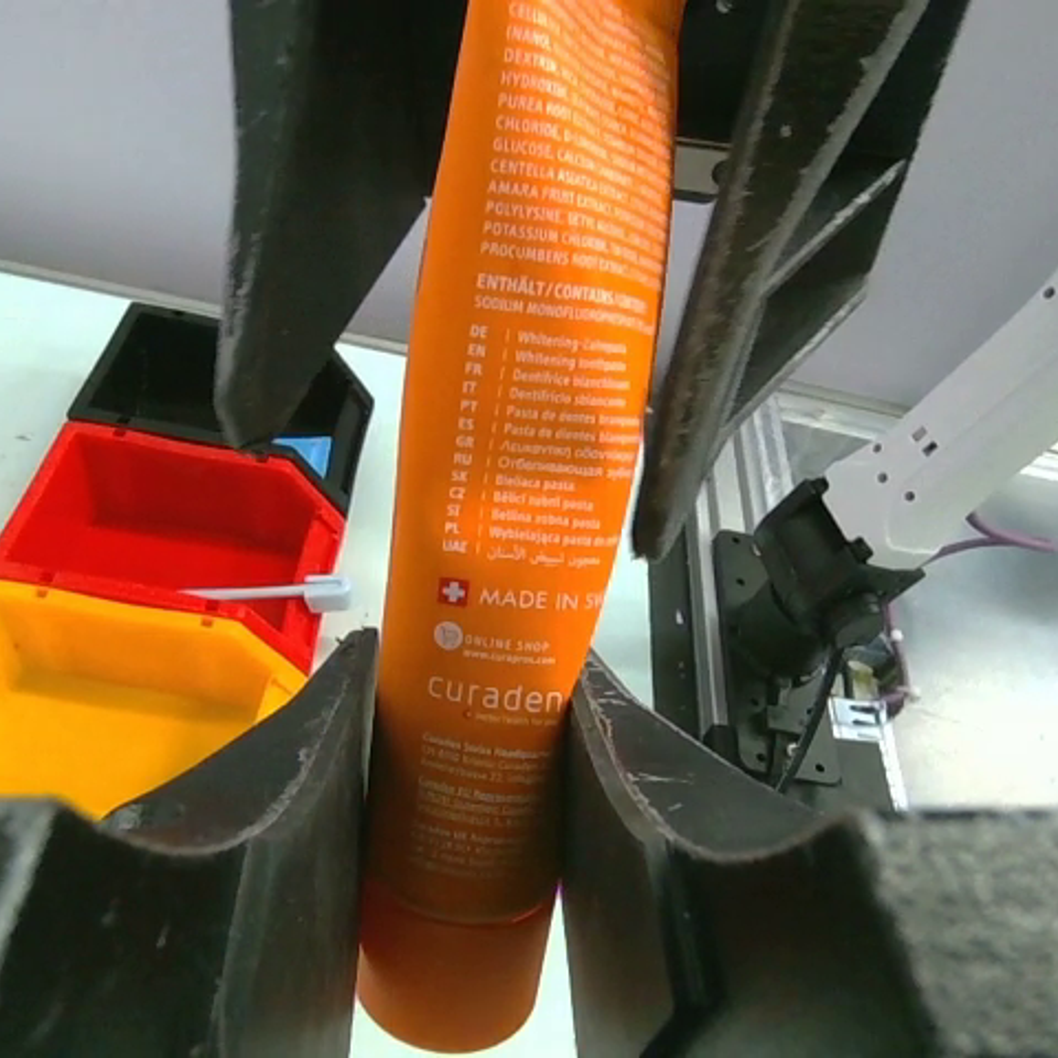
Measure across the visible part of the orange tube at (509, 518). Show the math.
True size ≈ 2.9 cm
Opposite edges: (397, 503), (620, 533)
Apparent size = √((620 − 397)² + (533 − 503)²) = 225 px
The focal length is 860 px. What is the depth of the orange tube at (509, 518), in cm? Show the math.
Depth = focal length × true size / apparent size = 860 × 2.9 / 225 = 11.1 cm
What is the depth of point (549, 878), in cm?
12.1
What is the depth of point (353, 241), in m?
0.157
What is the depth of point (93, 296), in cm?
71.4
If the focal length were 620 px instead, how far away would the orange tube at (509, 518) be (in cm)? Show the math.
Depth = focal length × true size / apparent size = 620 × 2.9 / 225 = 8.0 cm
